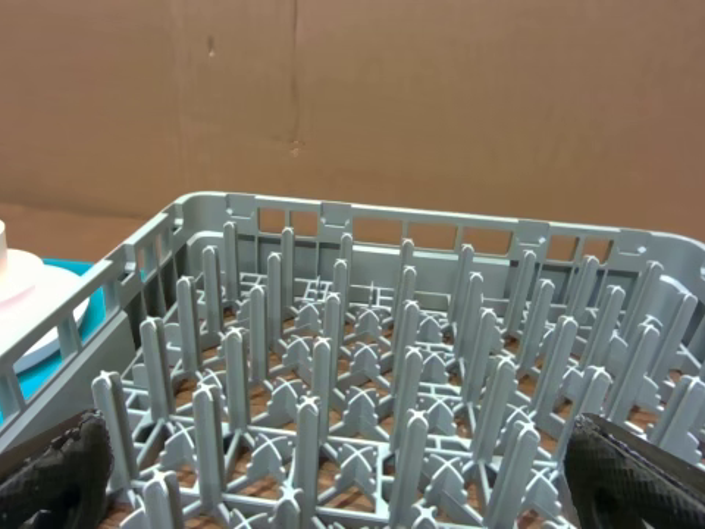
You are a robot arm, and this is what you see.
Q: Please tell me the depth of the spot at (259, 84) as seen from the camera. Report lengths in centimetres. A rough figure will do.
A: 56
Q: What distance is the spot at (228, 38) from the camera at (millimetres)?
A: 541
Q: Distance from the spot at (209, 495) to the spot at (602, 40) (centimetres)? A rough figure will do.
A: 55
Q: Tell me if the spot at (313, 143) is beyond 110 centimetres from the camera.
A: no
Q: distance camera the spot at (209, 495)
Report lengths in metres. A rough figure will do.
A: 0.26
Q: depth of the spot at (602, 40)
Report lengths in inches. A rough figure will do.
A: 20
